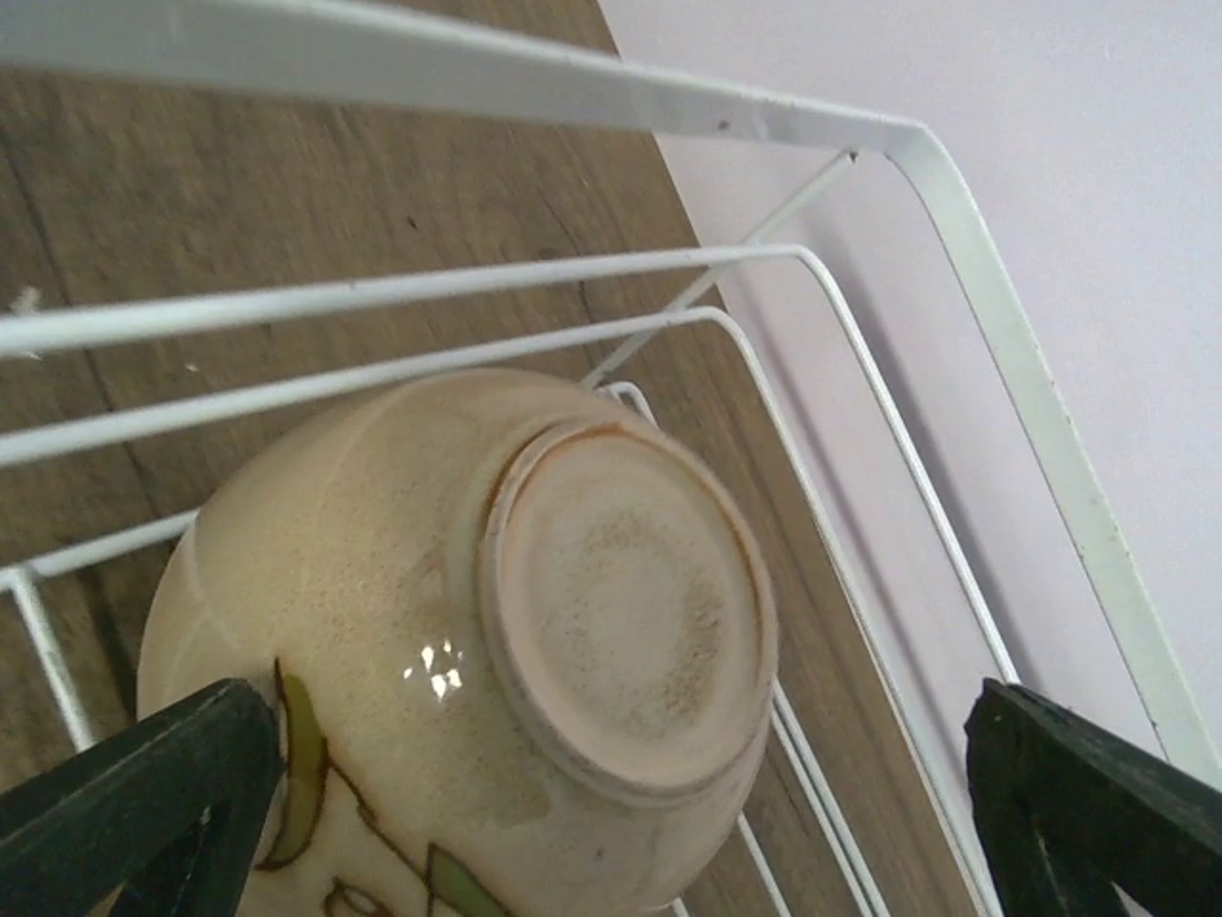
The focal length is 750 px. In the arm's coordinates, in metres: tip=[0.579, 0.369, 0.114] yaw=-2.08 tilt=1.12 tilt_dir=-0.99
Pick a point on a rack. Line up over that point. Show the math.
Rack: pixel (379, 56)
Where the gripper would land: (619, 727)
Offset right in the image ≈ -0.057 m
Offset up in the image ≈ 0.046 m
Image right, in the arm's axes = (cos(yaw), sin(yaw)) = (cos(-2.08), sin(-2.08)) = (-0.487, -0.873)
Image up, in the arm's axes = (-sin(yaw), cos(yaw)) = (0.873, -0.487)
Move = offset right * image right + offset up * image up = -0.057 * (-0.487, -0.873) + 0.046 * (0.873, -0.487) = (0.068, 0.027) m
Goal = tip + move = (0.579, 0.369) + (0.068, 0.027) = (0.647, 0.396) m
Length of the move = sqrt(0.068^2 + 0.027^2) = 0.073 m
Lined up before moving (within 0.02 m)? 0.073 >= 0.02, so no
